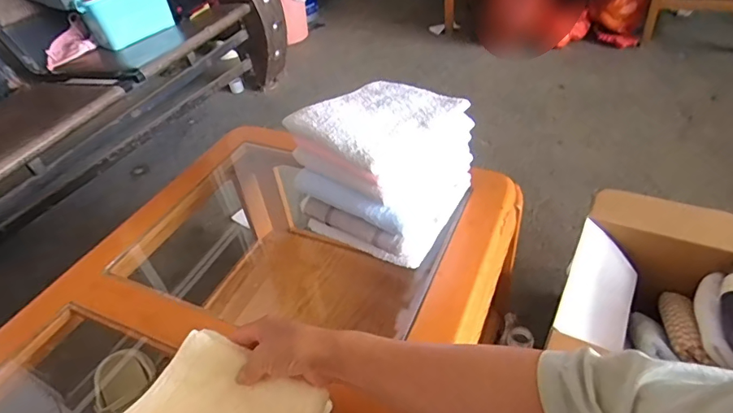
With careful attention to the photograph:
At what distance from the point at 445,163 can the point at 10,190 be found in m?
1.03

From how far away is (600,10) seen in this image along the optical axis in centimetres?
188.2

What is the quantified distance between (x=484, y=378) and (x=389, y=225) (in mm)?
248

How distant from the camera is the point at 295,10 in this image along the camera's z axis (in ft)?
7.05

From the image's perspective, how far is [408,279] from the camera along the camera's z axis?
63.5cm

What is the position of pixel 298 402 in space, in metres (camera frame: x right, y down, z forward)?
(-0.065, 0.189, 0.448)

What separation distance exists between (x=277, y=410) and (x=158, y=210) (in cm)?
44.7

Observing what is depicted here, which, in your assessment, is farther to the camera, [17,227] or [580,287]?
[17,227]

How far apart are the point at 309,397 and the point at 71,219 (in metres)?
1.18

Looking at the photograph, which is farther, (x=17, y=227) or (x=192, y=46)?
(x=192, y=46)

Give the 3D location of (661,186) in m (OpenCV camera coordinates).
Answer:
(0.793, -0.054, 1.254)

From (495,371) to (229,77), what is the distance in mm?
1649

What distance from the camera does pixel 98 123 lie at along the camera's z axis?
1259 mm

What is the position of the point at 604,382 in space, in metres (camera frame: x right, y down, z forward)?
(0.156, 0.116, 0.306)

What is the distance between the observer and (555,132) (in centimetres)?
149.3

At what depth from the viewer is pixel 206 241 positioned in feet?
4.29

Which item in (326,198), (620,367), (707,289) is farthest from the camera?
(707,289)

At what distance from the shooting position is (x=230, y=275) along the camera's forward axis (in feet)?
3.38

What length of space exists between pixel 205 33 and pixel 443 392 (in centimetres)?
138.5

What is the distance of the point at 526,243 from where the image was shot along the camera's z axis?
1.12 meters

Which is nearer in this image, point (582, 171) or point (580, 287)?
point (580, 287)

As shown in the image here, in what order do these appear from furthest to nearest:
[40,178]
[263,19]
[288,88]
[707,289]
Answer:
[288,88]
[263,19]
[40,178]
[707,289]

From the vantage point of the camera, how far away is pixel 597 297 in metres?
0.79
